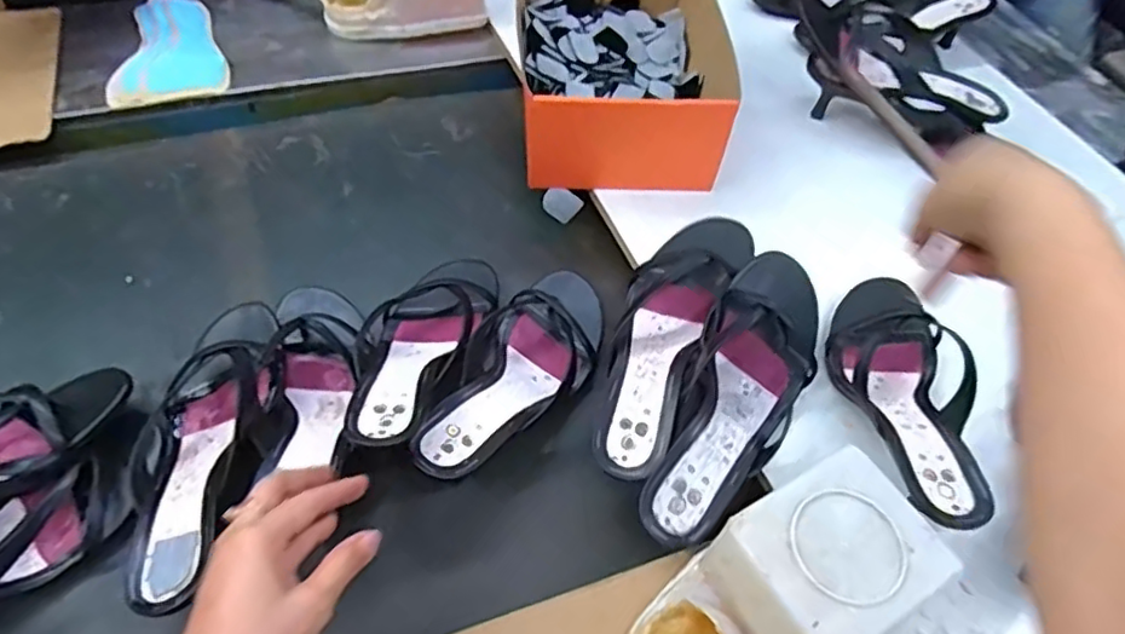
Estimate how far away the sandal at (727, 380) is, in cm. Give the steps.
Edges: (801, 265), (661, 544)
True size ≈ 24.4 cm
Apparent size = sqrt((801 - 661)^2 + (544 - 265)^2) = 312 px
Focal length ≈ 710 px
Distance from the camera = focal length * true size / apparent size = 710 * 24.4 / 312 = 55.5 cm
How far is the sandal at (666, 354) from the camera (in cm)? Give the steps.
Edges: (716, 216), (602, 469)
True size ≈ 23.3 cm
Apparent size = sqrt((716 - 602)^2 + (469 - 216)^2) = 277 px
Distance from the camera = focal length * true size / apparent size = 710 * 23.3 / 277 = 59.7 cm
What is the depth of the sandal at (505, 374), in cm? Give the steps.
Edges: (410, 449), (600, 300)
True size ≈ 20.2 cm
Apparent size = sqrt((600 - 410)^2 + (449 - 300)^2) = 241 px
Distance from the camera = focal length * true size / apparent size = 710 * 20.2 / 241 = 59.5 cm
